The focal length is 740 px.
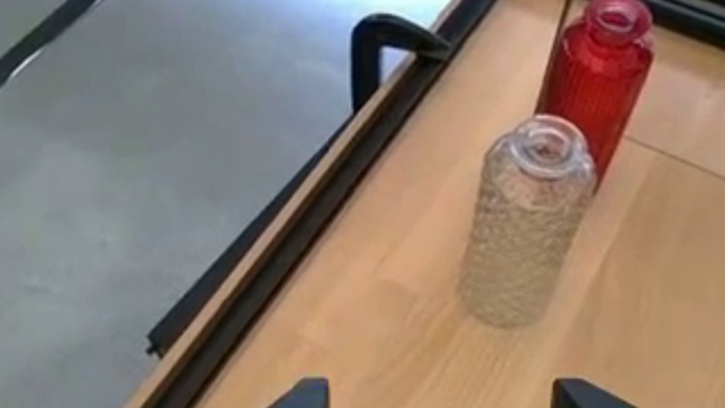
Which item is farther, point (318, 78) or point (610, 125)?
point (318, 78)

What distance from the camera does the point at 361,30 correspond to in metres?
0.609

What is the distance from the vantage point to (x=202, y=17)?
1.963 m

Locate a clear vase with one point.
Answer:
(522, 216)

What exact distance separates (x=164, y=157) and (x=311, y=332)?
1284mm

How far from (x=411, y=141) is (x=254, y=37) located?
143.0cm

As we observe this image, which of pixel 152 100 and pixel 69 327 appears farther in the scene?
pixel 152 100

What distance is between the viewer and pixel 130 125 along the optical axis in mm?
1729

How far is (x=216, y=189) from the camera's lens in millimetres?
1612

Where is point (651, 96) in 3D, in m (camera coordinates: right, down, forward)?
(0.232, -0.086, 0.597)

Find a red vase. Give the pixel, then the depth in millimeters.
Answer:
(596, 73), 397 millimeters

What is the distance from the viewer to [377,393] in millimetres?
400

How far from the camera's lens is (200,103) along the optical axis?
177.3 cm

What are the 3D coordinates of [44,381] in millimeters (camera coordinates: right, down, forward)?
(-591, 330, 1336)

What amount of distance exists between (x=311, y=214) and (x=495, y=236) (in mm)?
184

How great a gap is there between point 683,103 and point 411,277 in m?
0.279

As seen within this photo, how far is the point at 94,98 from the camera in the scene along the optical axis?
178.2cm

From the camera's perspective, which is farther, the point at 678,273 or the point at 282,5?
the point at 282,5

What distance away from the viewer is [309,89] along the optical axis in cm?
179.5
